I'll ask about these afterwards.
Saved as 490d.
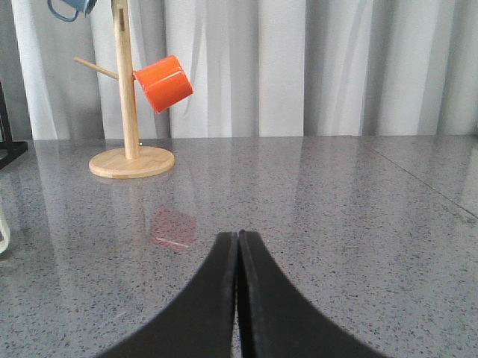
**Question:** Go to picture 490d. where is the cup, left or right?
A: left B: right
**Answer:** A: left

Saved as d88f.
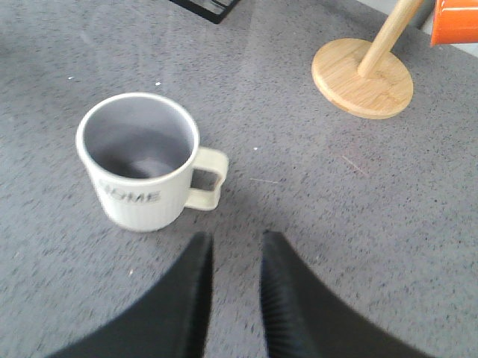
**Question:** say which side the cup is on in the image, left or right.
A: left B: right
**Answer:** A: left

